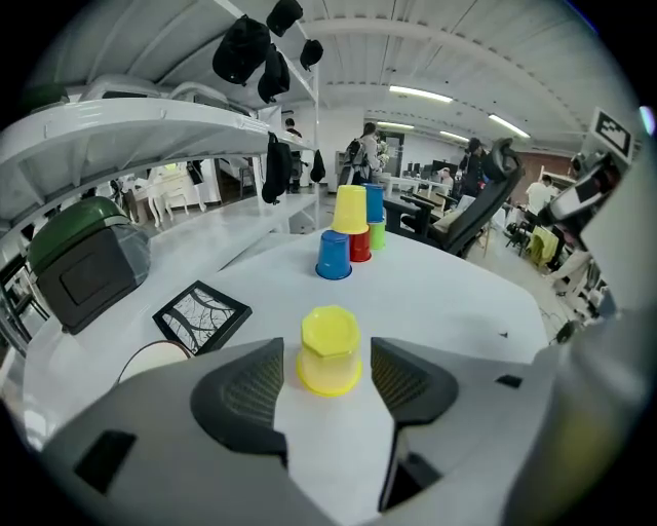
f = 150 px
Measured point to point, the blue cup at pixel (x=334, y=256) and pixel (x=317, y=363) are 18.5cm apart.
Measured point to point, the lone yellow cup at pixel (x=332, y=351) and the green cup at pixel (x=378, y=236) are 32.1cm apart.
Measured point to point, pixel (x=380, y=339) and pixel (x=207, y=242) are 56.9cm apart.
